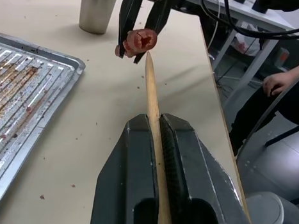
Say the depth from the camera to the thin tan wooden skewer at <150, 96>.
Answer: 11.9cm
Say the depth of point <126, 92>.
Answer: 30.3cm
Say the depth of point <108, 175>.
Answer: 6.8cm
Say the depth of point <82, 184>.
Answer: 18.8cm
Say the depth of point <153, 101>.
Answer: 11.4cm
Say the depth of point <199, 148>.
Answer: 7.3cm
